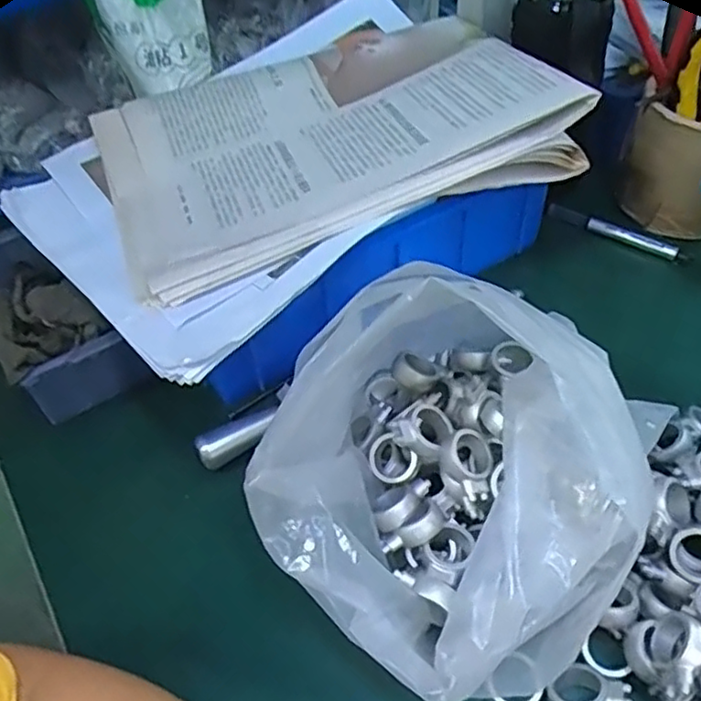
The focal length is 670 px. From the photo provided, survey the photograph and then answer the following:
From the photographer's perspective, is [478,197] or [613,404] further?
[478,197]

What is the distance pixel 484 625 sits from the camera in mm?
266

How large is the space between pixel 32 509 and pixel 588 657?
334 mm

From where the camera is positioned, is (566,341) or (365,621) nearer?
(566,341)

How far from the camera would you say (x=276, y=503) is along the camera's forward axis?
0.275 meters

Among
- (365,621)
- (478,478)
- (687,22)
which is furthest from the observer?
(687,22)

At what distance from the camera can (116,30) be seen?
1.206 metres

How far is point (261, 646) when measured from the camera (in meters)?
0.339

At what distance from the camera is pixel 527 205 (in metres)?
0.463

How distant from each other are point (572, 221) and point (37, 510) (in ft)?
1.421

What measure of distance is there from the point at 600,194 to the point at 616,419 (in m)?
0.324

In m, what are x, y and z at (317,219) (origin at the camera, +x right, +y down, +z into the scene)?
(-0.019, -0.074, 0.374)

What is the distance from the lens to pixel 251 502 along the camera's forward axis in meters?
0.269

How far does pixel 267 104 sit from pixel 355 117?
64 millimetres

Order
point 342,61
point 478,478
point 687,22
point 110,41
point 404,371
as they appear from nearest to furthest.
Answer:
point 478,478 < point 404,371 < point 687,22 < point 342,61 < point 110,41

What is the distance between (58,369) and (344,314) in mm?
206

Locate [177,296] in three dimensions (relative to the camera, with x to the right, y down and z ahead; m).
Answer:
(-0.092, -0.029, 0.357)

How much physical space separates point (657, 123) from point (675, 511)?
0.890 ft

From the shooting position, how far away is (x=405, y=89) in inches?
17.08

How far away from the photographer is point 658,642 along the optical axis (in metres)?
0.292

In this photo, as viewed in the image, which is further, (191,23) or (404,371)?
(191,23)

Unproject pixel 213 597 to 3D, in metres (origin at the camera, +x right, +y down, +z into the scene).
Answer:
(-0.075, 0.135, 0.365)

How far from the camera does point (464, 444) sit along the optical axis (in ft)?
1.102
